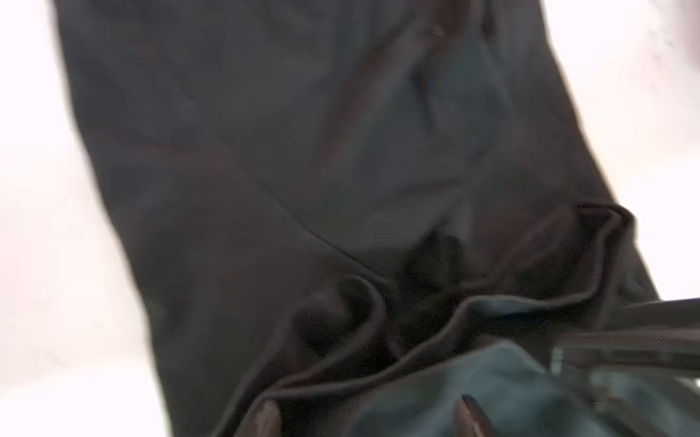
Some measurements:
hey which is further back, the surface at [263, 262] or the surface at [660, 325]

The more distant is the surface at [263, 262].

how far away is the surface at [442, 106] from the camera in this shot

That's 16.7 cm.

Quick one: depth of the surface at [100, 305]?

Looks like 14.9 cm.

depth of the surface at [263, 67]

Its depth is about 16.5 cm.

